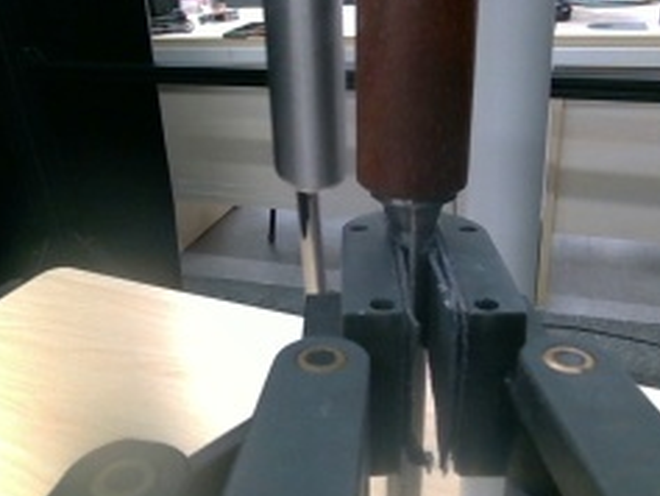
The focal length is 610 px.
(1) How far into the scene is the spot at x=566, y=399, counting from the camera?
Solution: 6.4cm
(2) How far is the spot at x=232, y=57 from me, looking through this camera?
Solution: 133.1cm
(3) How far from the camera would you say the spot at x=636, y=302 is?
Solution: 160.4cm
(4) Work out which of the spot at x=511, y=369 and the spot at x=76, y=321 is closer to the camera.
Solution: the spot at x=511, y=369
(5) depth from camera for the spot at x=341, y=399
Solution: 6.5cm
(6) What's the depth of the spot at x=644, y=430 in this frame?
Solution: 5.9cm
